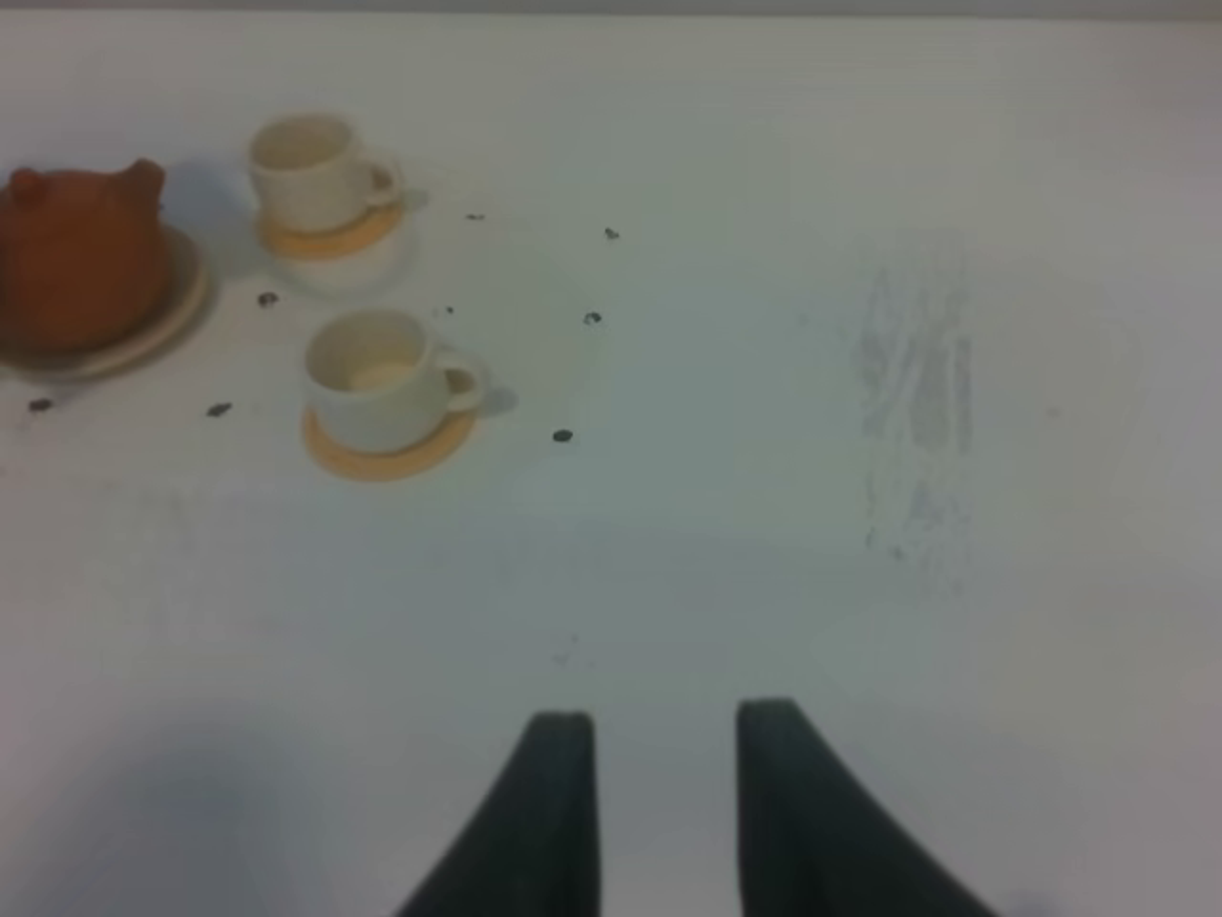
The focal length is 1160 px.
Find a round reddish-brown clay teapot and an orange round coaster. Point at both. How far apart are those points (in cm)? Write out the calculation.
Round reddish-brown clay teapot: at (83, 239), depth ≈ 49.9 cm
Orange round coaster: at (302, 247), depth ≈ 57.4 cm
Offset across the image ≈ 7.3 cm
Depth offset = 57.4 - 49.9 = 7.5 cm
Distance = √(offset across the image² + depth offset²) = √(7.3² + 7.5²) = 10.5 cm
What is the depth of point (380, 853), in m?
0.369
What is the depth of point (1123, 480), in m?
0.442
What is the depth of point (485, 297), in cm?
54.4
